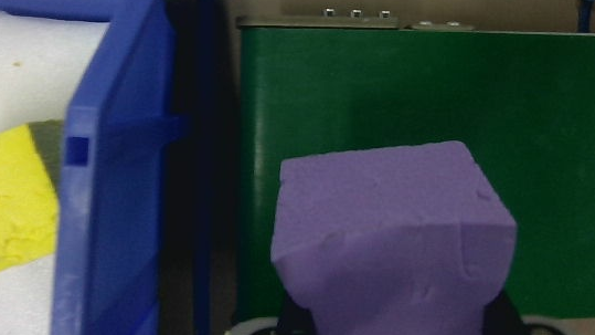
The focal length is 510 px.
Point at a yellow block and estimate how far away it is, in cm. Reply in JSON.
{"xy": [27, 207], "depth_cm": 22.6}
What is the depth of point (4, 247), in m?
0.227
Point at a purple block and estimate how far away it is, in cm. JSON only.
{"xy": [394, 238], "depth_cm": 11.6}
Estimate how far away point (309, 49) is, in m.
0.249
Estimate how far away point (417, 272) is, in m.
0.118
